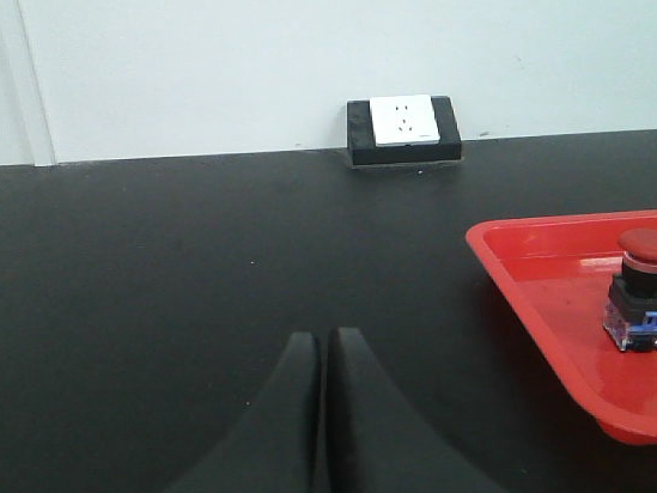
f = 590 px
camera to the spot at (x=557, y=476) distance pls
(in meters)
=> Approximately 0.313 meters.
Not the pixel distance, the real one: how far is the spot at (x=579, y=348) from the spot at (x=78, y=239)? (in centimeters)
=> Estimated: 47.8 centimeters.
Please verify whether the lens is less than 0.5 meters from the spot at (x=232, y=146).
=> no
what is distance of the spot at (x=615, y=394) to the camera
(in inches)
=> The spot at (x=615, y=394) sits about 14.3 inches away.
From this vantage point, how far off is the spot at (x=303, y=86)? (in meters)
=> It's roughly 0.824 meters from the lens.
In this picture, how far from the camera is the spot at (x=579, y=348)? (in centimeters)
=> 40.4 centimeters.
